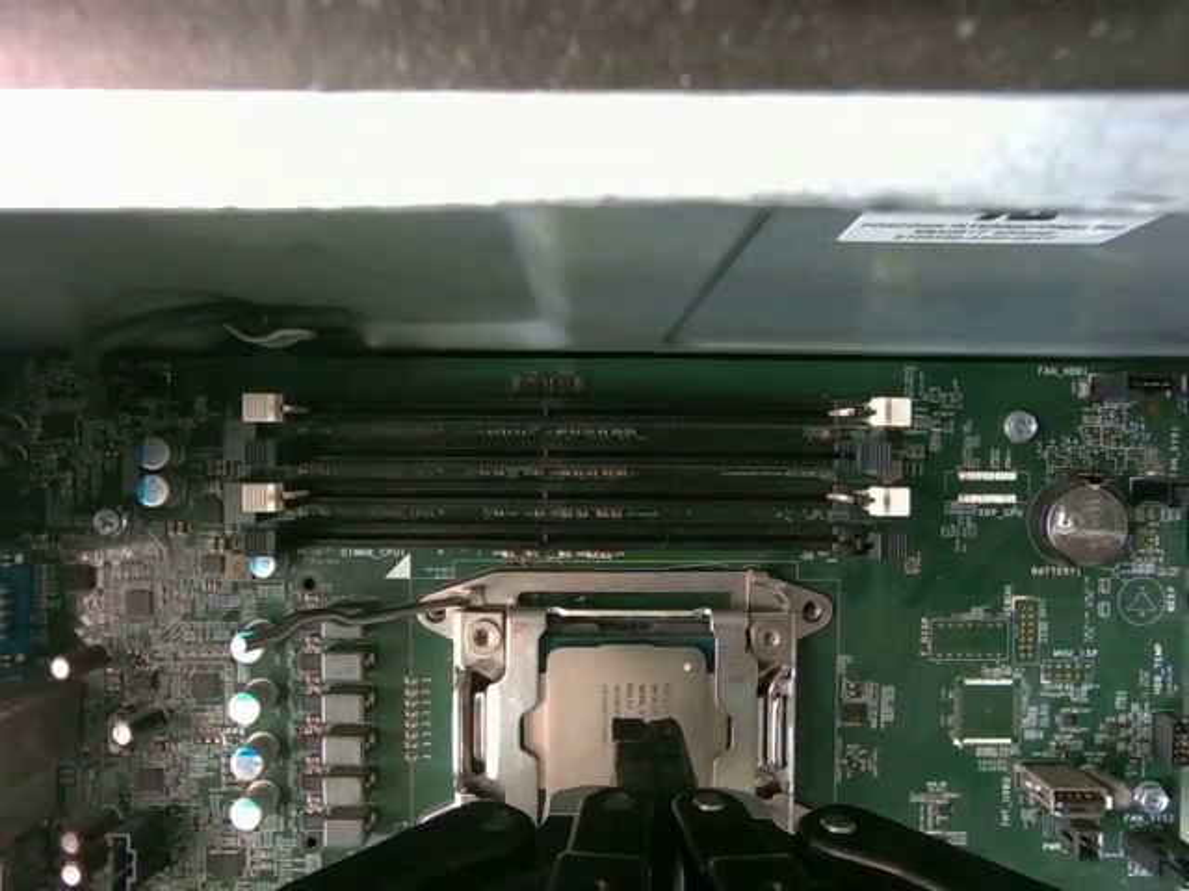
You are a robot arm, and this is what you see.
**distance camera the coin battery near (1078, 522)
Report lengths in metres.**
Approximately 0.179 metres.

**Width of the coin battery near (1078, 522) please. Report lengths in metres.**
Approximately 0.023 metres.

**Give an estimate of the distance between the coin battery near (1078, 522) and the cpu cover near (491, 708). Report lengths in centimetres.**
Approximately 15.1 centimetres.

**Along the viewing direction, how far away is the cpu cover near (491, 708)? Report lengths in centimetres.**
Approximately 17.7 centimetres.

